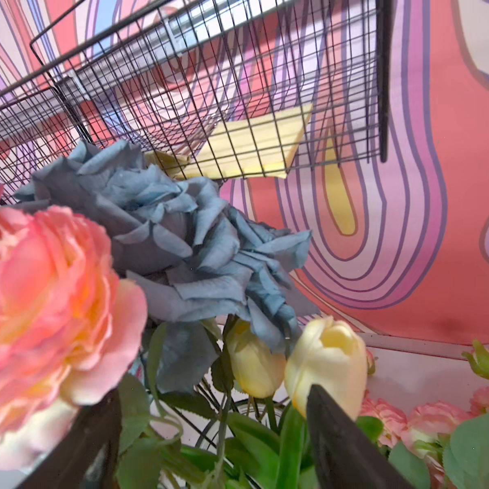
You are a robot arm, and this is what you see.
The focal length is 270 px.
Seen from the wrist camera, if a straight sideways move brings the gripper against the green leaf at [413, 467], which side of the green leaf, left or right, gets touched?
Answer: left
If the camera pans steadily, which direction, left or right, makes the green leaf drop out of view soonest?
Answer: left
